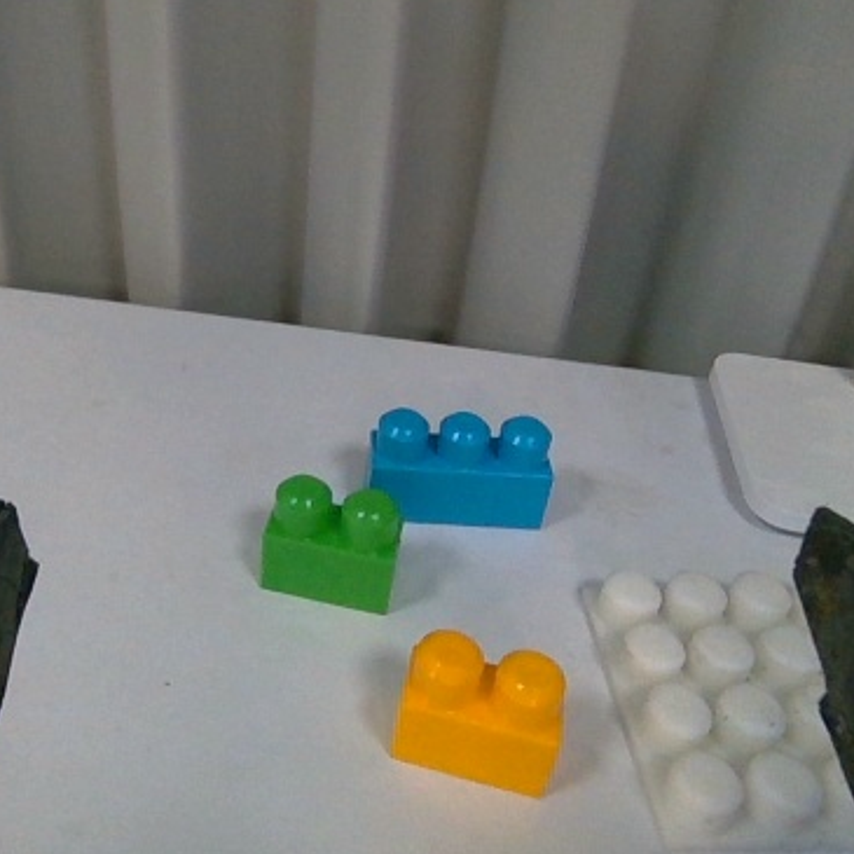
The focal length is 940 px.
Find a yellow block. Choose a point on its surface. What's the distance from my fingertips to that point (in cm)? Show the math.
Where the fingertips would meet: pixel (407, 532), depth ≈ 10.2 cm
Yellow block: pixel (480, 712), depth ≈ 36.3 cm
Forward = object depth - fingertip depth = 36.3 - 10.2 = 26.1 cm
Right of the fingertips ≈ 5.5 cm
Down from the fingertips ≈ 11.8 cm
Distance = sqrt(forward^2 + right^2 + down^2) = sqrt(26.1^2 + 5.5^2 + 11.8^2) = 29.2 cm
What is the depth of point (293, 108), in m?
0.66
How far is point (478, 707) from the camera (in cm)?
36.4
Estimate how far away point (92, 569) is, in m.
0.47
